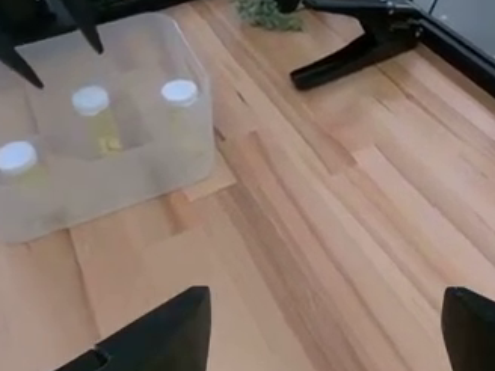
<question>Treated as a south-up map, would the round white cap at (15,156) lie to the south of the bottle at (89,98)? Format: JSON</question>
<answer>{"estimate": "no"}</answer>
<question>Would cropping away the right half of the photo leave the round white cap at (15,156) in it? Format: JSON</question>
<answer>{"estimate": "yes"}</answer>
<question>From the camera's view, which side of the gripper, left or right, is the same side the bottle at (89,98) is on? Format: JSON</question>
<answer>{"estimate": "left"}</answer>
